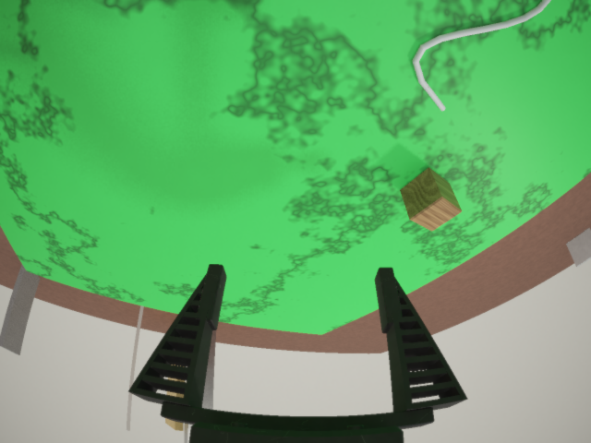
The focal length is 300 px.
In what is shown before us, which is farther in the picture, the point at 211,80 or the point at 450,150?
the point at 450,150

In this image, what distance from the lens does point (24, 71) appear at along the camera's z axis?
0.413ft

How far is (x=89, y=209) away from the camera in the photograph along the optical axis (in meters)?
0.253

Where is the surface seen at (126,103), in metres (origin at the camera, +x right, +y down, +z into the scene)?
(-0.114, -0.079, 0.167)

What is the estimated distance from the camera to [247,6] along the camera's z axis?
0.126m

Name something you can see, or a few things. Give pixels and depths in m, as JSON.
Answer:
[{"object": "cube", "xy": [429, 200], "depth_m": 0.216}]

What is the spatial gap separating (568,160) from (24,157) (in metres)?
0.536

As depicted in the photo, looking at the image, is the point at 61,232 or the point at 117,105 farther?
the point at 61,232

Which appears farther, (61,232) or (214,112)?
(61,232)

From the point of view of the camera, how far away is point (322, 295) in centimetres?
43.9

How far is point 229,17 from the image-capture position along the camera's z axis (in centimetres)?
13.0

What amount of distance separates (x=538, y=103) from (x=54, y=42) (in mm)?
351

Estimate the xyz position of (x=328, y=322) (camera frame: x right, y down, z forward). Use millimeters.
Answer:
(65, 199, 558)

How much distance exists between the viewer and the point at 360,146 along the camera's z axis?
21.0cm

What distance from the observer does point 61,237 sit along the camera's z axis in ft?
0.956

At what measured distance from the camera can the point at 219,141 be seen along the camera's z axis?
0.201 metres

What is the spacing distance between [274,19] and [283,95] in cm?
5.0

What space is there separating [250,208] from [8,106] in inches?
9.32
